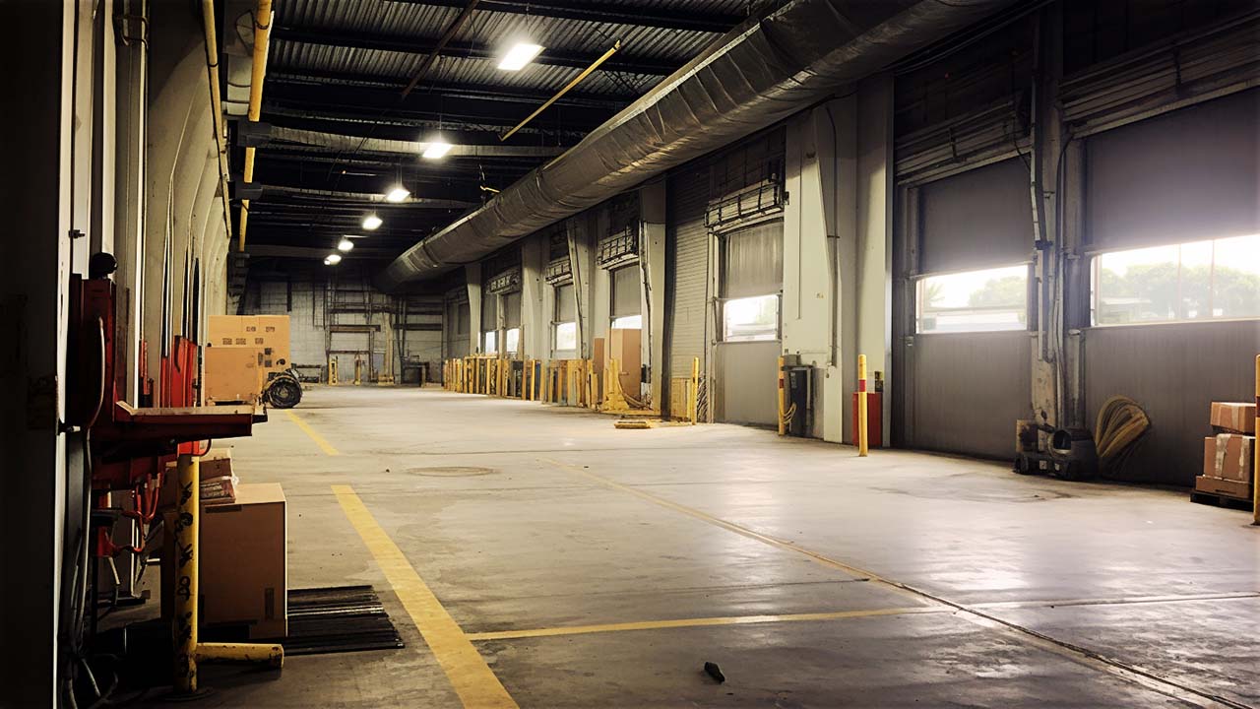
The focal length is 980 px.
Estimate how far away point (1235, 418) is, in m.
8.52
